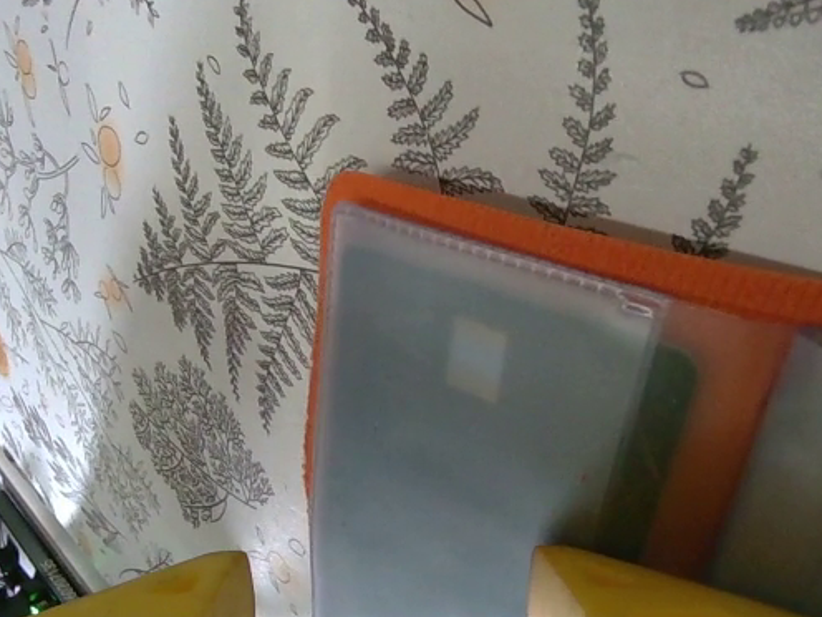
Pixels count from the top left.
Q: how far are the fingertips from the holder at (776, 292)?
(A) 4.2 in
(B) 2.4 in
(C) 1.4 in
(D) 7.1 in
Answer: B
